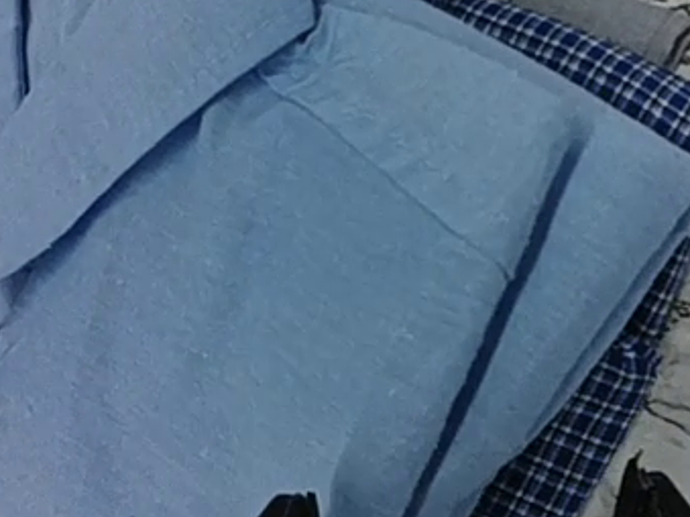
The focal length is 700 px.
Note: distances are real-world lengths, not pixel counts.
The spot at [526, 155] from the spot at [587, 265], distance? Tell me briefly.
Just about 0.9 inches.
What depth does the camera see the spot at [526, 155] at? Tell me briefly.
Somewhere near 4.6 inches.
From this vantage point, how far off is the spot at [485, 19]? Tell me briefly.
Roughly 6.2 inches.
